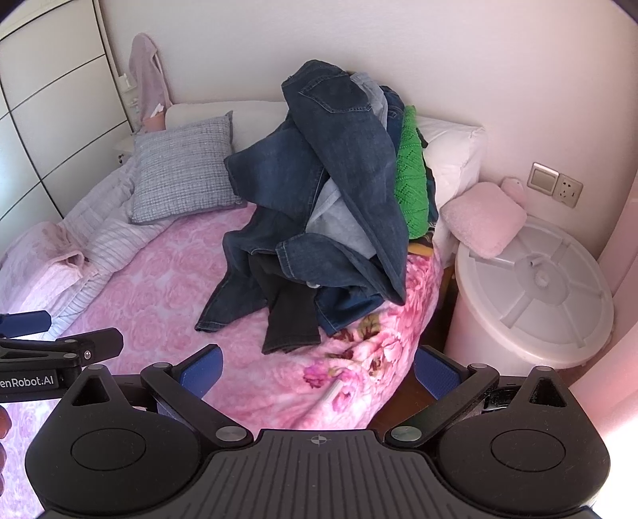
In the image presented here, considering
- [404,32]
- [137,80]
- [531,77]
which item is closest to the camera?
[531,77]

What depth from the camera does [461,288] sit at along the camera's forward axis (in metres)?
0.624

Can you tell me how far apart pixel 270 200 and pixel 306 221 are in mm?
104

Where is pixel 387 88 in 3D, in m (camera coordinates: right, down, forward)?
(0.176, -0.489, 0.652)

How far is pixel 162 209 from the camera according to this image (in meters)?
0.830

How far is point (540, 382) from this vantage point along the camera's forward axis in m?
0.070

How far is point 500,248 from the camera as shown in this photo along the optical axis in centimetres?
63.7

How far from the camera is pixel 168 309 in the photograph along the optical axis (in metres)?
0.687

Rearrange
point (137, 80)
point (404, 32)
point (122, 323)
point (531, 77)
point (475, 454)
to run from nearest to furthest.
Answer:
point (475, 454) → point (531, 77) → point (404, 32) → point (122, 323) → point (137, 80)

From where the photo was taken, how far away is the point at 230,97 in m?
1.036

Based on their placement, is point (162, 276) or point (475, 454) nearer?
point (475, 454)

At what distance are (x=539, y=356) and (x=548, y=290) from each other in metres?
0.194

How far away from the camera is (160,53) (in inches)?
40.39

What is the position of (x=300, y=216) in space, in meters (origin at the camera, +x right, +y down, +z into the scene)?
(-0.039, -0.120, 0.595)

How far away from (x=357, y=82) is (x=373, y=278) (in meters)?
0.455

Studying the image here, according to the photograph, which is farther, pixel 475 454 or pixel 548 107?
pixel 548 107

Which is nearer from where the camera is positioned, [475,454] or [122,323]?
[475,454]

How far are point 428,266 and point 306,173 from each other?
1.191 ft

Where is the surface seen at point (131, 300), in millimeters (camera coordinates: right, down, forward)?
(-530, 69, 718)

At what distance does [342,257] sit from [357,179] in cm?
15.0

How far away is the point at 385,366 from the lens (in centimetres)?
61.2

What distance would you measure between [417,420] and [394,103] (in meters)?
0.710

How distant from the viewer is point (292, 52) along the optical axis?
0.760 m
